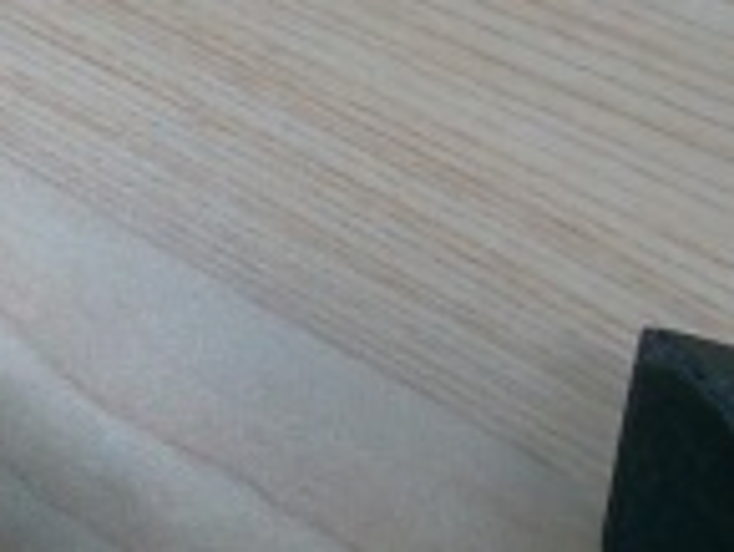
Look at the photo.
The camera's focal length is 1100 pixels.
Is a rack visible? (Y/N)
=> N
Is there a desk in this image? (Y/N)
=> Y
